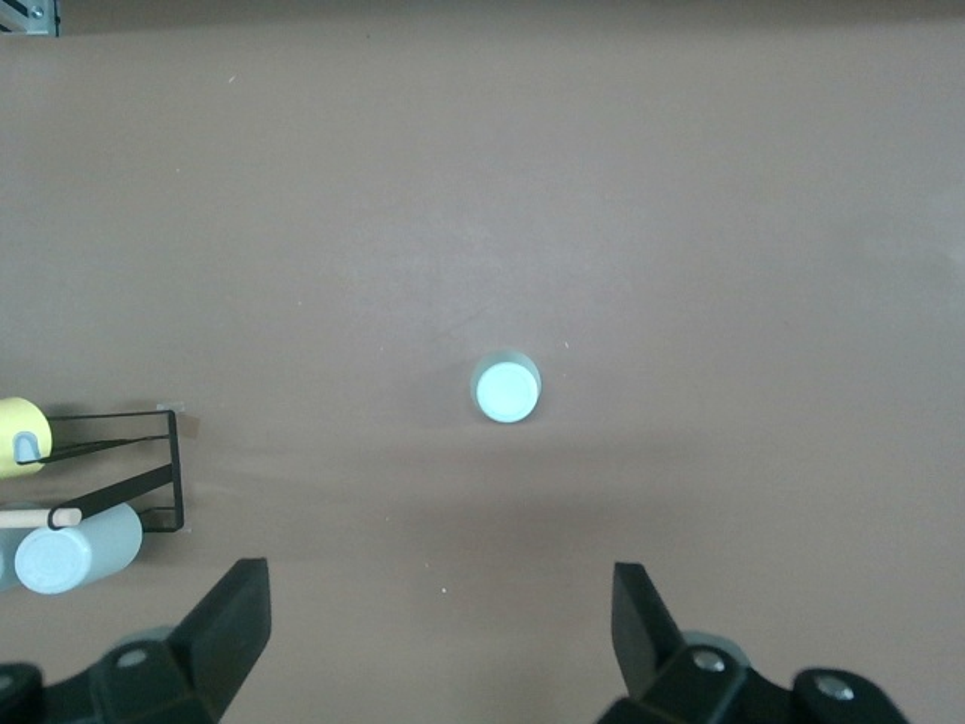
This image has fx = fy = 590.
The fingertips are 46 centimetres off the table.
